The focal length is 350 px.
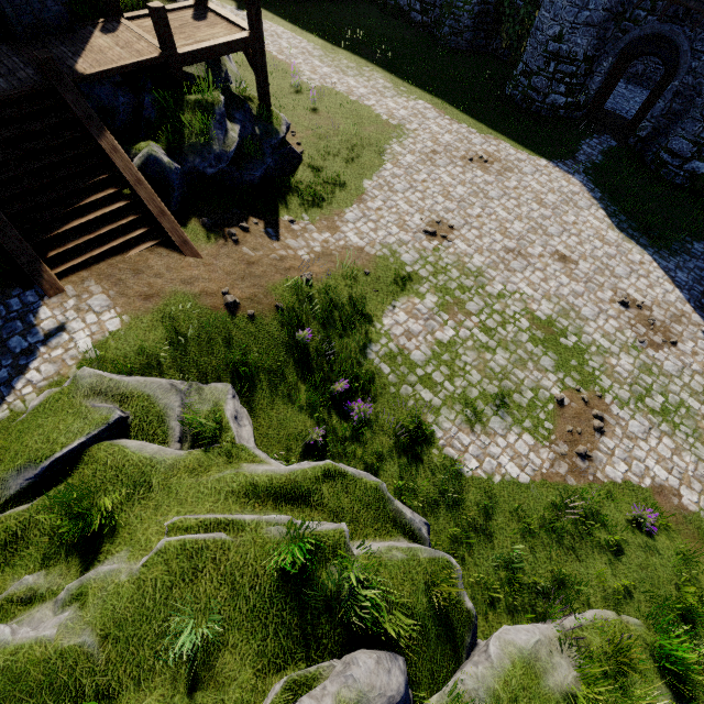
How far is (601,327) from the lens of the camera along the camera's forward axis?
1134 cm

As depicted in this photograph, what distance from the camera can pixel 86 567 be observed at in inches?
205

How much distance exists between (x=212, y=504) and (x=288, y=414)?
3.16 m

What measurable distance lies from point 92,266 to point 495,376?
1083cm

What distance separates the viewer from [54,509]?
5.52m

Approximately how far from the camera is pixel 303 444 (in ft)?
28.0

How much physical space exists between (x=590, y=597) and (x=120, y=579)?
872cm

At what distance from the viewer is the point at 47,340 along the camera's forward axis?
290 inches

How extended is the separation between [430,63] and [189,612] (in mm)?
26835

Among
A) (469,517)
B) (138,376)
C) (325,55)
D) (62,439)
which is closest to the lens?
(62,439)

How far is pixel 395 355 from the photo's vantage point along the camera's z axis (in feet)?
33.2

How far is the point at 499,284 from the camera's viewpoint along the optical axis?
39.2ft

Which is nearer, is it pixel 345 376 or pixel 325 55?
pixel 345 376

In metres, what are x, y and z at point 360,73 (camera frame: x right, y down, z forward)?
(0.45, -15.24, 19.23)

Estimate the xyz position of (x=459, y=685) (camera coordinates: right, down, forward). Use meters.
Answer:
(1.74, 5.41, 5.70)

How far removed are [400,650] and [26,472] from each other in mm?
6663

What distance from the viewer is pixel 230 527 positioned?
5.39 m

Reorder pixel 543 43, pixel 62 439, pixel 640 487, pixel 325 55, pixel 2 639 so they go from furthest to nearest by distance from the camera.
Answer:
pixel 325 55
pixel 543 43
pixel 640 487
pixel 62 439
pixel 2 639

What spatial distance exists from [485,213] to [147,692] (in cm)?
1555

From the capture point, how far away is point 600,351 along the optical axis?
10.9 meters

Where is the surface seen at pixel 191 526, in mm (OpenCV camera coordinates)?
(-2392, 2606, 5262)

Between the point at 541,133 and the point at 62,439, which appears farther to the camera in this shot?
the point at 541,133

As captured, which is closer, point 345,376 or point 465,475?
point 465,475
